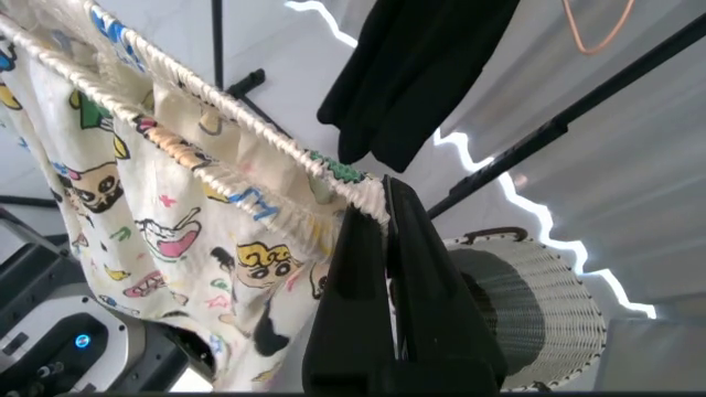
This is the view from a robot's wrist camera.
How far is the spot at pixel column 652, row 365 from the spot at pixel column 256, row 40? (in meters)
1.751 m.
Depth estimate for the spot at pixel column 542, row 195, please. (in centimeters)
140.3 cm.
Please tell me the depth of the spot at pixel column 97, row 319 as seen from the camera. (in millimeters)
458 mm.
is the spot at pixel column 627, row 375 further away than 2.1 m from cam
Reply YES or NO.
NO.
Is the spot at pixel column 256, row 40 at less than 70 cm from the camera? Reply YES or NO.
NO.
